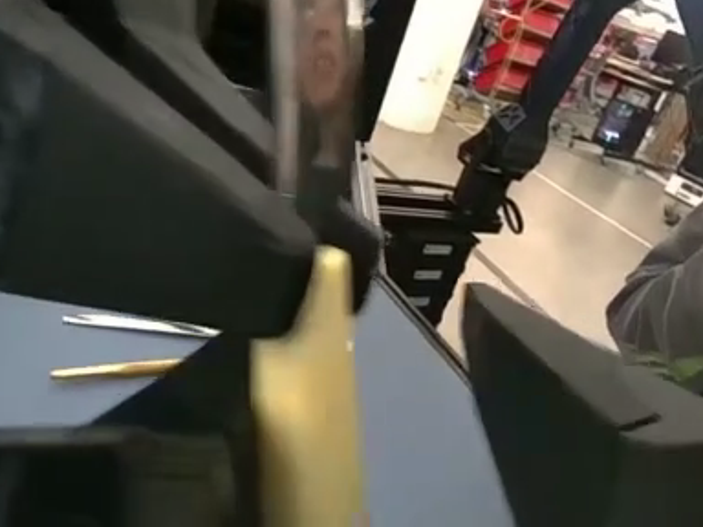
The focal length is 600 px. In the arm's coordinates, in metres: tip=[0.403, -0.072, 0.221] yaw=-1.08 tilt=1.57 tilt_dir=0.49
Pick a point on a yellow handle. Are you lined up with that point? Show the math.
Yellow handle: pixel (304, 399)
Going straight down, the gripper lands: below the image
Offset right in the image ≈ -0.016 m
Offset up in the image ≈ -0.043 m (measured in the arm's xy plane; from this camera angle, the point appears above the landing spot)
Image right, in the arm's axes = (cos(yaw), sin(yaw)) = (cos(-1.08), sin(-1.08)) = (0.471, -0.882)
Image up, in the arm's axes = (-sin(yaw), cos(yaw)) = (0.882, 0.471)
Move = offset right · image right + offset up · image up = -0.016 · (0.471, -0.882) + (-0.043) · (0.882, 0.471) = (-0.045, -0.006) m
New position = tip + move = (0.403, -0.072) + (-0.045, -0.006) = (0.358, -0.078) m
Length of the move = √((-0.045)² + (-0.006)²) = 0.045 m
Lined up (within 0.02 m)? 0.045 ≥ 0.02, so no
